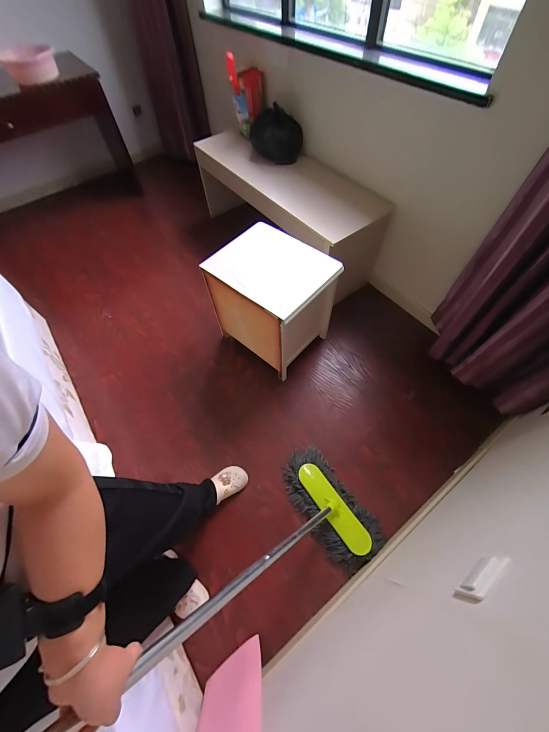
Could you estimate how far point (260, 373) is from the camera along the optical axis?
1.45 m

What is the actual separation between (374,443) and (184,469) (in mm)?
827

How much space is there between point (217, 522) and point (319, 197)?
5.852ft

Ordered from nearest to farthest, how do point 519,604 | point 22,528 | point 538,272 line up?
point 22,528
point 519,604
point 538,272

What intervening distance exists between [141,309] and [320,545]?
1.51 metres

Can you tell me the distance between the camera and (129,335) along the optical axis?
163.9cm

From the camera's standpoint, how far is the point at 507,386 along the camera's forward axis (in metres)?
1.17

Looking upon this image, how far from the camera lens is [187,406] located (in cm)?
143.5

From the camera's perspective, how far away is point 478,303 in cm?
108.7

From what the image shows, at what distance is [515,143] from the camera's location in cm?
91.9

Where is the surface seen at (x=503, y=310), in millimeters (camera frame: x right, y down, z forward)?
(795, -192, 1014)

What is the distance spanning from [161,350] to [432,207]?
4.792 ft

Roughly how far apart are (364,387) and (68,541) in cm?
133.5

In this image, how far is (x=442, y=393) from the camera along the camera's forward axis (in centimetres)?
137.0

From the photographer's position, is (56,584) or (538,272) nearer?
(56,584)

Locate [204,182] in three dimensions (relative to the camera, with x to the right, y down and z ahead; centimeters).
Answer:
(-50.1, -131.2, 209.4)

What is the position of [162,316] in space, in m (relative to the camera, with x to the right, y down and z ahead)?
(-0.642, -0.283, 1.682)

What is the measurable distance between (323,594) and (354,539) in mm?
207

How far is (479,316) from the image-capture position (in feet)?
3.61

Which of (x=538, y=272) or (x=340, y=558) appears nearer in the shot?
(x=538, y=272)

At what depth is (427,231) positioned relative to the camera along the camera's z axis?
1.35 metres

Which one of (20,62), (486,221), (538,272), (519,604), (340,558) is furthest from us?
(20,62)
